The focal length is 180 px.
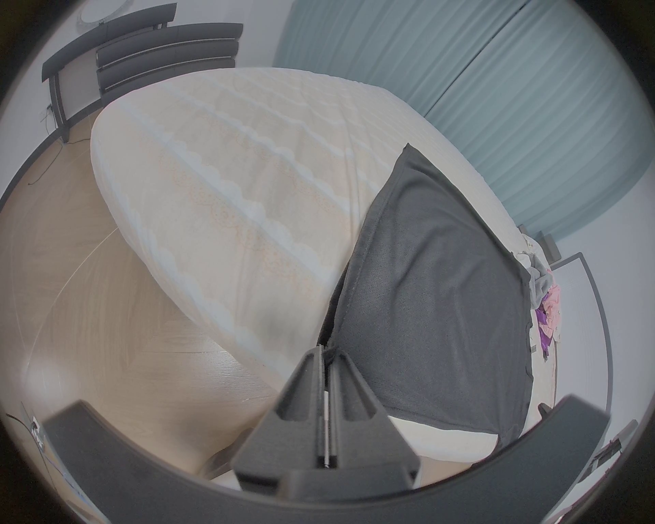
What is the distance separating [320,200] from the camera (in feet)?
0.55

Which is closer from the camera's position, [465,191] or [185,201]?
[185,201]

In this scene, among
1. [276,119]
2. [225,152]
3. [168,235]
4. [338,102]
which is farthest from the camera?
[338,102]

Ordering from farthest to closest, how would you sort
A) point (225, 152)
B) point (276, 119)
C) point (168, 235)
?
1. point (276, 119)
2. point (225, 152)
3. point (168, 235)

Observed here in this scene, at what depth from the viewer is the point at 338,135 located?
0.24 meters

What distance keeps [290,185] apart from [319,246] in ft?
0.22

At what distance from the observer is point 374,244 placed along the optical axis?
16.7 centimetres

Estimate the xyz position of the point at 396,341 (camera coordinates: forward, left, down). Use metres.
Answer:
(0.136, -0.059, 0.067)

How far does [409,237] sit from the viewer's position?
0.635ft

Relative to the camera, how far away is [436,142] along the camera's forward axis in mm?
581

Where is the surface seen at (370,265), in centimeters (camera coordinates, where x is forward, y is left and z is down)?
(15.4, -3.8, 0.3)

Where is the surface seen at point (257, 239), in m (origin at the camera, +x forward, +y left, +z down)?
(0.129, 0.052, -0.017)

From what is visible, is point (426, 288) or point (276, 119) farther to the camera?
point (276, 119)

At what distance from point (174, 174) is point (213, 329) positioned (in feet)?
0.45

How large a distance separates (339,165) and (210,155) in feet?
0.47

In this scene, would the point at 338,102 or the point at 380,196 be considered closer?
the point at 380,196

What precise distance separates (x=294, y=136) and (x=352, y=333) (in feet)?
0.76

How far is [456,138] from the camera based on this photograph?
1030 millimetres

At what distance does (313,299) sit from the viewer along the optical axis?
13.0 centimetres

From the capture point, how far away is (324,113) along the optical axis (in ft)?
0.86

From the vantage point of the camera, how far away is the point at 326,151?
0.675 ft

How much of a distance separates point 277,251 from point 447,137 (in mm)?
1682

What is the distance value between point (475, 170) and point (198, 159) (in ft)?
4.55
